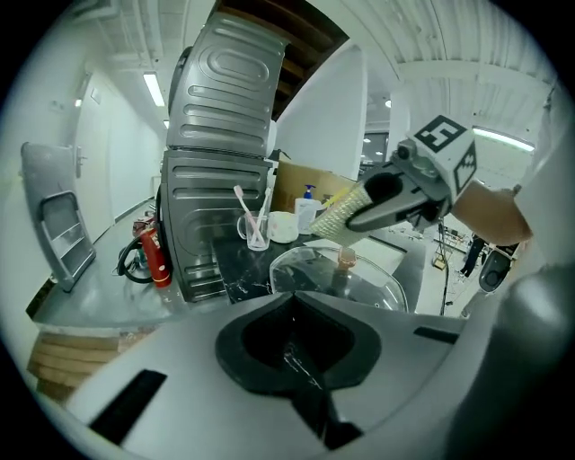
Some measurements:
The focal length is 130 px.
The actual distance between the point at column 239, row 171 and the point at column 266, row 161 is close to 15.9 centimeters.
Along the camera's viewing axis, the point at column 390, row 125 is 134.5 centimeters out.
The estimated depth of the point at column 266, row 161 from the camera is 68.2 centimeters.
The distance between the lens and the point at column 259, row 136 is 60.7 centimeters.
